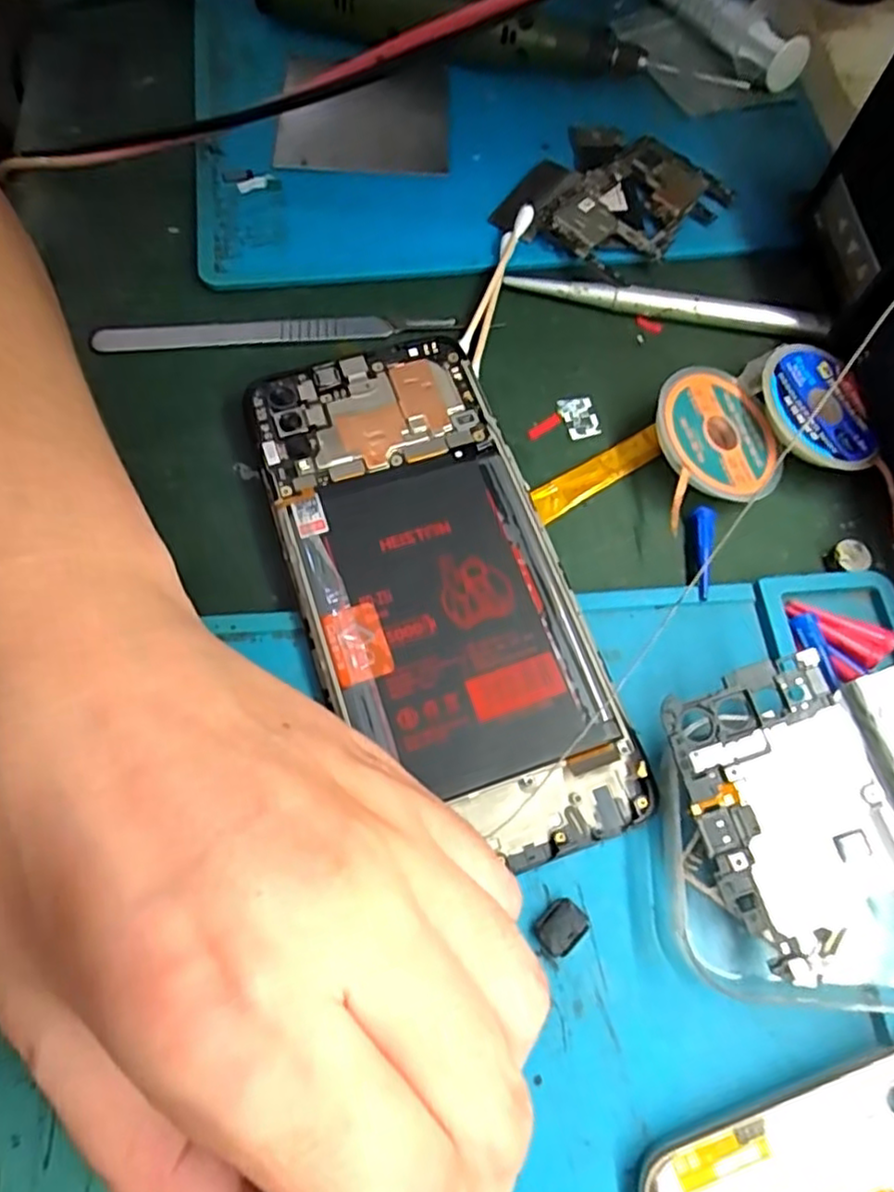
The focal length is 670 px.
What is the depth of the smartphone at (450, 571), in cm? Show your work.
Edges: (325, 361), (541, 864)
Actual size parallel to the image plane ~ 15.5 cm
Apparent size = sqrt((541 - 325)**2 + (864 - 361)**2) = 547 px
Distance from the camera = focal length * actual size / apparent size = 670 * 15.5 / 547 = 19.0 cm
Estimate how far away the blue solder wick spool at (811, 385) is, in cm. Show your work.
Edges: (784, 345), (842, 472)
Actual size parallel to the image plane ~ 4.4 cm
Apparent size = sqrt((842 - 784)**2 + (472 - 345)**2) = 140 px
Distance from the camera = focal length * actual size / apparent size = 670 * 4.4 / 140 = 21.1 cm
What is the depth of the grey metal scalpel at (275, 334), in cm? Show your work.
Edges: (89, 341), (458, 325)
Actual size parallel to the image plane ~ 12.5 cm
Apparent size = sqrt((458 - 89)**2 + (341 - 325)**2) = 369 px
Distance from the camera = focal length * actual size / apparent size = 670 * 12.5 / 369 = 22.7 cm
